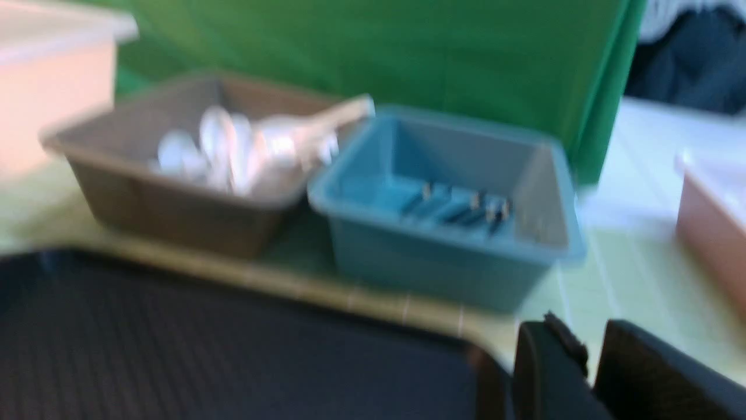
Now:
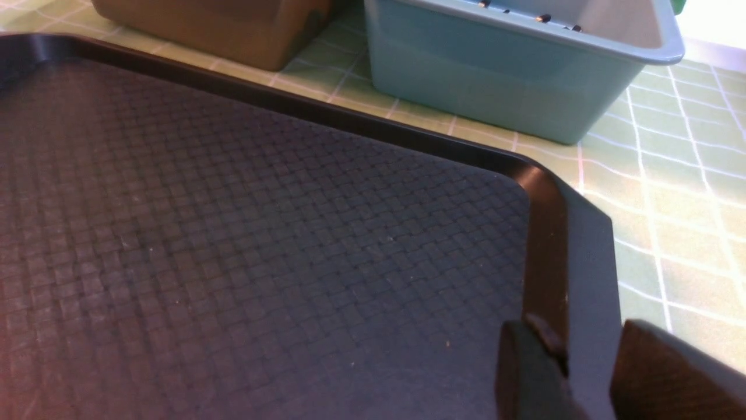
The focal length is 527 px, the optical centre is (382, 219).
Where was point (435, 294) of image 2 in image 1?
out of view
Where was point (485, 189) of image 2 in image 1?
[436, 369]
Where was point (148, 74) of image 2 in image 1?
[140, 277]
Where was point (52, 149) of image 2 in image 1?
[55, 359]
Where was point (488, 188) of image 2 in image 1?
[439, 367]
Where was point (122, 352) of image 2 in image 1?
out of view
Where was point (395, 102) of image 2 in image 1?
[356, 283]
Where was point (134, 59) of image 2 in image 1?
[128, 265]
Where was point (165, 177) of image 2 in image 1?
[155, 381]
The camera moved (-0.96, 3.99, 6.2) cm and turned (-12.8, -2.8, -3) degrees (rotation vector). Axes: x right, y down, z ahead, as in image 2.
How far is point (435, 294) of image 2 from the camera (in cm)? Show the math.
Match in image 1: out of view, so can't triangulate
Depth: about 25.4 cm
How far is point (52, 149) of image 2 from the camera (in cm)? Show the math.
Match in image 1: (55, 359)
Lens distortion: small
With the camera's turn undone = (55, 359) rotated by (12.8, 2.8, 3) degrees = (95, 221)
Parallax in y = 221 - 149 = 72 px
Pixels from centre = 221 - 219 = 2 px
Depth = (focal length * move down - pixels from centre * move ahead) / parallax = (527 * 3.99 - 2 * 6.2) / 72 = (2102.73 - 12.4) / 72 = 2090.33 / 72 = 29.0 cm
